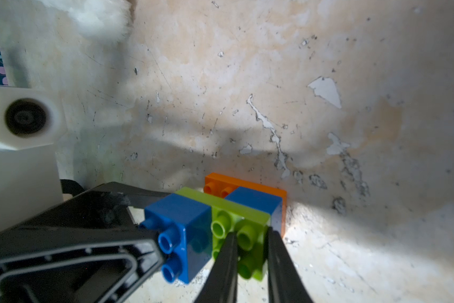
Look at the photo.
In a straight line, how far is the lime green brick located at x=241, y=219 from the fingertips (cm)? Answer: 1.7 cm
